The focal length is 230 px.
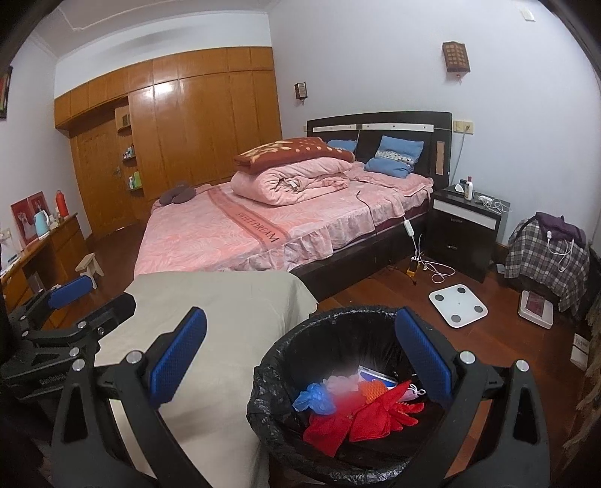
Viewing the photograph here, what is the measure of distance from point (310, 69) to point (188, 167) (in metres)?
2.149

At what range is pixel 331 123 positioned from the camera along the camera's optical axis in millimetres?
2341

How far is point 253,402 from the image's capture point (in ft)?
0.910

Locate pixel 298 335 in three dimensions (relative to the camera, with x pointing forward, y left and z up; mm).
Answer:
(399, 5, -163)

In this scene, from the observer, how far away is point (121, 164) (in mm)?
2585

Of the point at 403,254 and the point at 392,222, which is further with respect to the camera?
the point at 403,254

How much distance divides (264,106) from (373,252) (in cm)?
304.2

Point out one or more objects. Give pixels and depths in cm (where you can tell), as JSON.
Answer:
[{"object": "blue crumpled bag", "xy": [313, 398], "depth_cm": 33.4}, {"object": "beige cloth", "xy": [210, 311], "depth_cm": 50.6}, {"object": "black nightstand", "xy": [466, 229], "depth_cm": 112.5}, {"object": "wooden wardrobe", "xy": [180, 131], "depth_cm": 263.2}, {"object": "white-blue packet", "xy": [375, 375], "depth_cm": 42.7}, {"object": "desk", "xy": [38, 255]}]

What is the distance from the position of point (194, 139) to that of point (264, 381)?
3365 mm

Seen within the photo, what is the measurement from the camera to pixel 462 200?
1.125m

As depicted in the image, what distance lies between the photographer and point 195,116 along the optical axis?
2659mm

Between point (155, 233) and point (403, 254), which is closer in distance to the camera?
point (155, 233)

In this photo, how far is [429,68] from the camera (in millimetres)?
1161

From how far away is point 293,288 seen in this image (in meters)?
0.594

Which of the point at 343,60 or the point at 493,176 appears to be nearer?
the point at 493,176

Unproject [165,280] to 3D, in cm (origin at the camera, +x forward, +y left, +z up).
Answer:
(64.1, 43.5, -11.1)

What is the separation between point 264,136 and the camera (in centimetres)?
331.1

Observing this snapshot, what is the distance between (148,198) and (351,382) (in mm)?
3417
